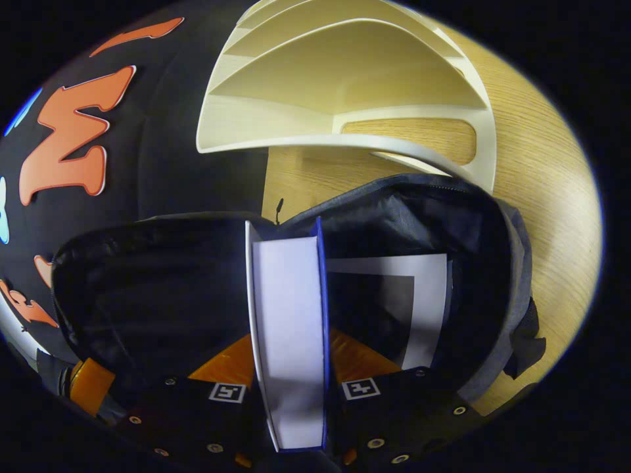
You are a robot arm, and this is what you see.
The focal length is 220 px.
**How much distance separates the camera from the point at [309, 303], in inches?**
~4.0in

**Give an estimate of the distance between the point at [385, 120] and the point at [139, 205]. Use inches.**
~18.1in

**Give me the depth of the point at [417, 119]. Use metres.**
~0.158m

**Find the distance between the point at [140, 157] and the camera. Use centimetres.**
~27.9cm

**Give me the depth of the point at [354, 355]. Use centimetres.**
~9.9cm

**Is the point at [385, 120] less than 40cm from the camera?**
yes

